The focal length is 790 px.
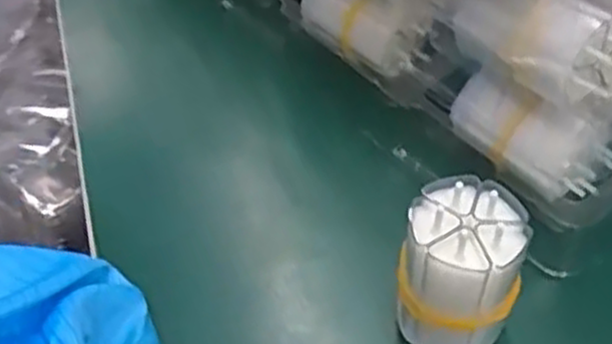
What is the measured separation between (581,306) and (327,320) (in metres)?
0.101

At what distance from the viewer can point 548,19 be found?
0.288 metres

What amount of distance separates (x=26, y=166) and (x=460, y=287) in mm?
517

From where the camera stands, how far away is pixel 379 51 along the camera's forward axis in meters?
0.368

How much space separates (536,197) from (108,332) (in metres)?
0.174

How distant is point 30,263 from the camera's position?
0.277 m

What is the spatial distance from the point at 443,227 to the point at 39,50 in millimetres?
618

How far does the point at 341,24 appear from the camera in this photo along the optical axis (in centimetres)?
37.4

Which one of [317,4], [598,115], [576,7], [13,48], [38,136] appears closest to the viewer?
[576,7]

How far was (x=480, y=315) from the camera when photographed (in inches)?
10.35

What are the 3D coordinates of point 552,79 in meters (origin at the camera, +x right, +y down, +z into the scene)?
(0.090, -0.034, 0.287)

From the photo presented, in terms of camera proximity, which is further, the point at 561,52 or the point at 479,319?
the point at 561,52

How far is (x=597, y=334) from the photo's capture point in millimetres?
306

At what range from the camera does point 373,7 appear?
1.191ft

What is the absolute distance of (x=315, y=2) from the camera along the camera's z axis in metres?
0.383

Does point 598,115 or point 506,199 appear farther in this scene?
point 598,115

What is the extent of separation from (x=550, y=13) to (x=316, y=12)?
129mm

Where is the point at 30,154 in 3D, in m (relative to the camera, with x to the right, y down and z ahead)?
(-0.240, -0.015, 0.695)

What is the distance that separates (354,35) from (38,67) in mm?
482

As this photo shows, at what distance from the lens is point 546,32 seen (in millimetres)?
293

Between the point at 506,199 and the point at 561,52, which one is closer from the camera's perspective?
the point at 506,199

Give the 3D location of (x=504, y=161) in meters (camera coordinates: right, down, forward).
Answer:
(0.081, -0.004, 0.322)

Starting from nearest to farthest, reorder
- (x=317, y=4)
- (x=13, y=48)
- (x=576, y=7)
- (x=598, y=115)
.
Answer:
(x=576, y=7), (x=598, y=115), (x=317, y=4), (x=13, y=48)
